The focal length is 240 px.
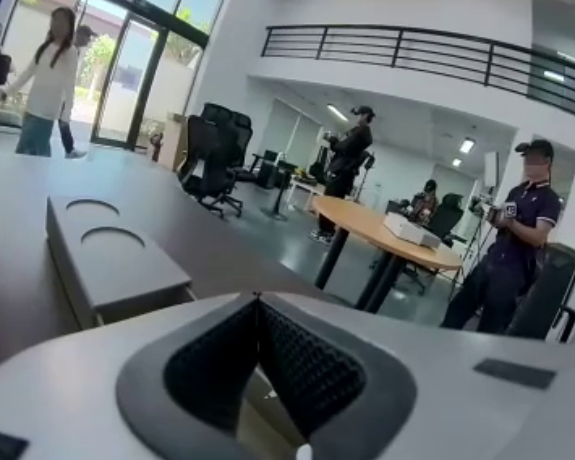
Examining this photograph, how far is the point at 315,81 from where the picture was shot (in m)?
4.09

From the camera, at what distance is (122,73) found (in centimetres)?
310.5

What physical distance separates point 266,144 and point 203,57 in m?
3.05

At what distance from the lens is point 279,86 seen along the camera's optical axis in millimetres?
5742

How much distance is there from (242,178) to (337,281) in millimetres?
1514

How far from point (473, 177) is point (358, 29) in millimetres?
5986

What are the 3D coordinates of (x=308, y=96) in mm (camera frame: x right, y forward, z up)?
(664, 6143, 3678)

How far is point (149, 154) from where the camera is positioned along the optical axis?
4107mm

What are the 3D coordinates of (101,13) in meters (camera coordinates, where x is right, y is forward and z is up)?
(-2.960, 2.239, 3.337)

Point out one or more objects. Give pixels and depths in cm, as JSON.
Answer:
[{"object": "box", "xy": [119, 255], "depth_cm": 26.8}]

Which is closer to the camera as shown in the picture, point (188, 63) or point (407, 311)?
point (407, 311)

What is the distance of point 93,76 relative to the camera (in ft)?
9.07

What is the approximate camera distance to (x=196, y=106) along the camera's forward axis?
170.44 inches

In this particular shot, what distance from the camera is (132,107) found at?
3569 millimetres

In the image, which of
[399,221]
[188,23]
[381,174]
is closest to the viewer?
[399,221]

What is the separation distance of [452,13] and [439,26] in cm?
34.7

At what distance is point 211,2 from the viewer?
3.46 m

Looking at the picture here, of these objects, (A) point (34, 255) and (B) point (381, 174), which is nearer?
(A) point (34, 255)
